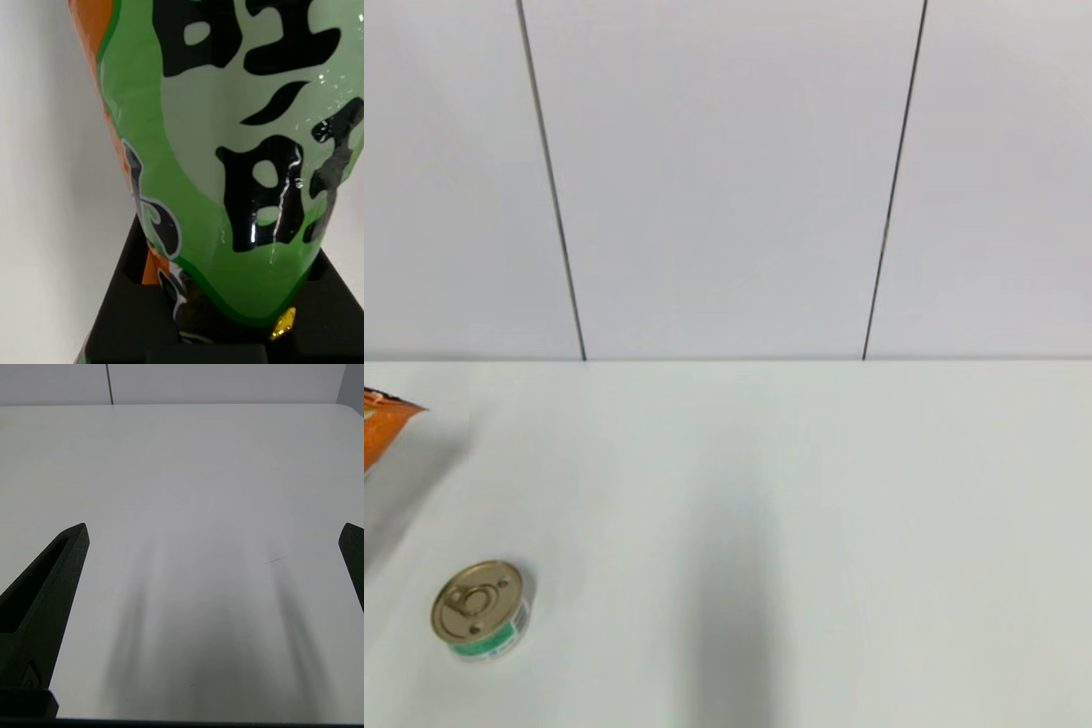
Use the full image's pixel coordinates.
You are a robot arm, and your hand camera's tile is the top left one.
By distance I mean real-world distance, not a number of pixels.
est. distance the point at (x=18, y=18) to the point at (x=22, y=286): 15.7cm
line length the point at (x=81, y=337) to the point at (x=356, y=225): 17.3cm
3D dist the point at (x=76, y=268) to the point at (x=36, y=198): 4.7cm
